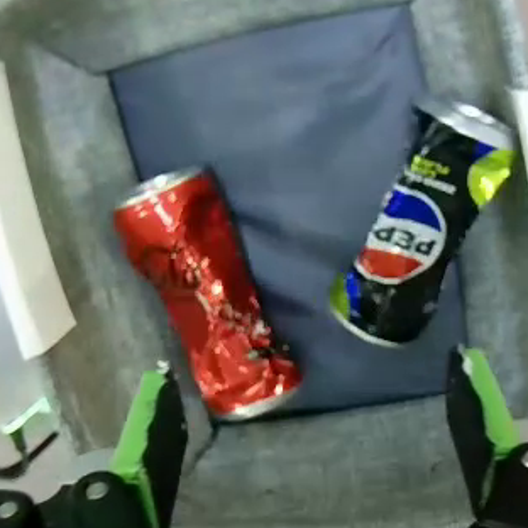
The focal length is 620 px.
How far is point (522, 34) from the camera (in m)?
0.196
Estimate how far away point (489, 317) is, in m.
0.312
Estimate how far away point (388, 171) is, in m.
0.313
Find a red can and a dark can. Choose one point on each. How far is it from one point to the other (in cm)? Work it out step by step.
Red can: pixel (175, 224), depth ≈ 28.3 cm
Dark can: pixel (385, 298), depth ≈ 29.3 cm
Offset in the image plane ≈ 10.5 cm
Depth offset = 29.3 - 28.3 = 1.0 cm
Total distance = sqrt(offset in the image plane^2 + depth offset^2) = sqrt(10.5^2 + 1.0^2) = 10.5 cm
